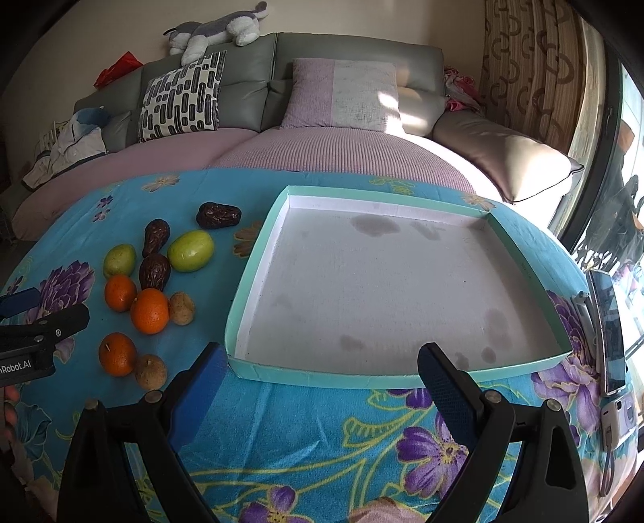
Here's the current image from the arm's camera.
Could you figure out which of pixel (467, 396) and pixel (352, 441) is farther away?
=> Pixel (352, 441), by depth.
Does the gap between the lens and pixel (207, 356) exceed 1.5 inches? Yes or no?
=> yes
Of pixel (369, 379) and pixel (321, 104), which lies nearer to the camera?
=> Should be pixel (369, 379).
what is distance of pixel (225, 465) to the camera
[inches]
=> Estimated at 4.2 inches.
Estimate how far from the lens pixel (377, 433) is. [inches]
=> About 5.1 inches.
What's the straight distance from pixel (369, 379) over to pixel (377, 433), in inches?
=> I'd say 1.5 inches.
